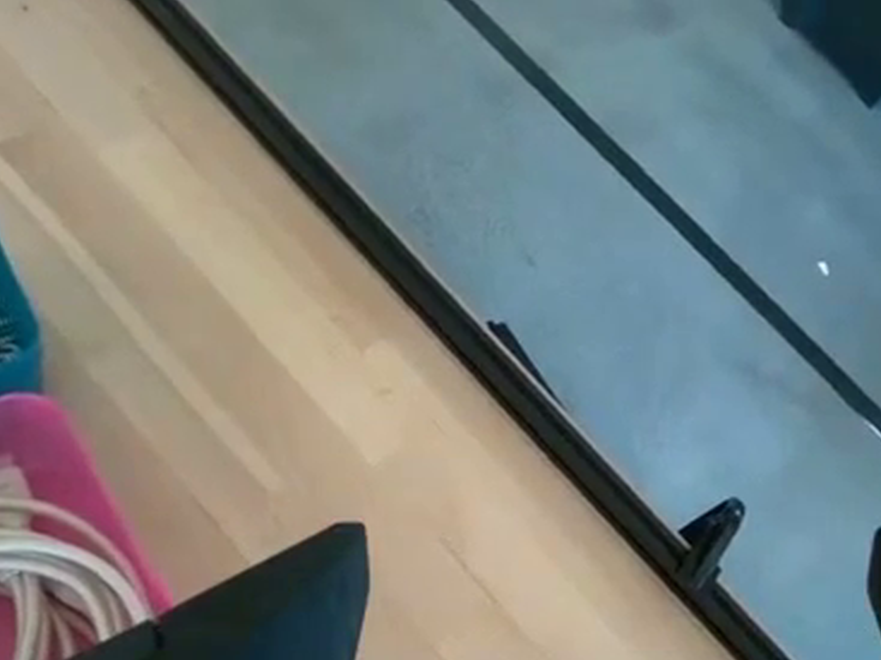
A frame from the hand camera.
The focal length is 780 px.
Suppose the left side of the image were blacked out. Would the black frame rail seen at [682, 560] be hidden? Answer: No.
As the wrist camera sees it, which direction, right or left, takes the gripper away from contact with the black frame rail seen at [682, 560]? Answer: Left.
